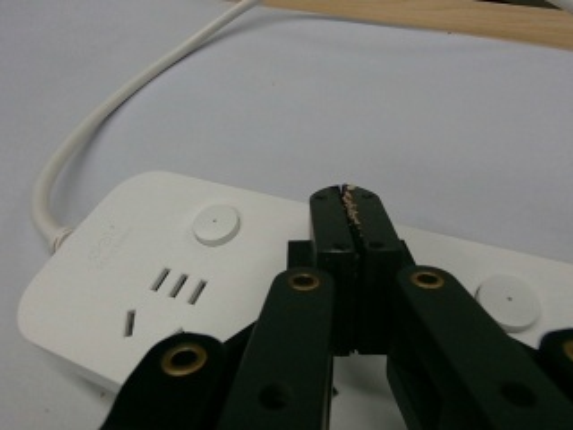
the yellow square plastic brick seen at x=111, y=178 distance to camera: Yellow square plastic brick not found
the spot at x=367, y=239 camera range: 0.08 meters
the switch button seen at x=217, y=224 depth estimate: 0.12 meters
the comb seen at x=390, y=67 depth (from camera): Comb not visible
